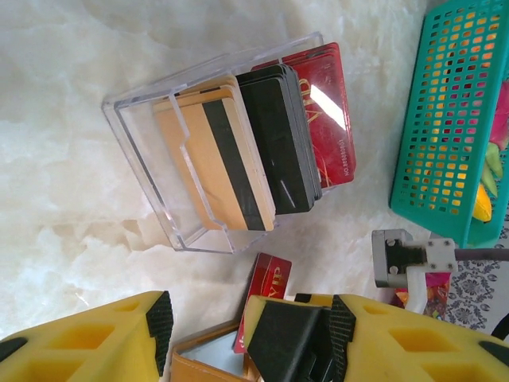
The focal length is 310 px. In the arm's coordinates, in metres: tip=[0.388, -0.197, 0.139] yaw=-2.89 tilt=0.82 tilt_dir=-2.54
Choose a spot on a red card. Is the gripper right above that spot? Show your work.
Red card: at (316, 65)
Where the gripper would land: (100, 223)
Error right in the picture ≈ 0.106 m
Error up in the picture ≈ 0.090 m
Picture right, in the arm's axes = (cos(yaw), sin(yaw)) = (cos(-2.89), sin(-2.89)) = (-0.969, -0.249)
Picture up, in the arm's axes = (-sin(yaw), cos(yaw)) = (0.249, -0.969)
Move = error right · picture right + error up · picture up = 0.106 · (-0.969, -0.249) + 0.090 · (0.249, -0.969) = (-0.080, -0.114) m
Goal = tip + move = (0.388, -0.197) + (-0.080, -0.114) = (0.308, -0.311) m
Distance to move = √((-0.080)² + (-0.114)²) = 0.139 m
Lined up (within 0.02 m)? 0.139 ≥ 0.02, so no
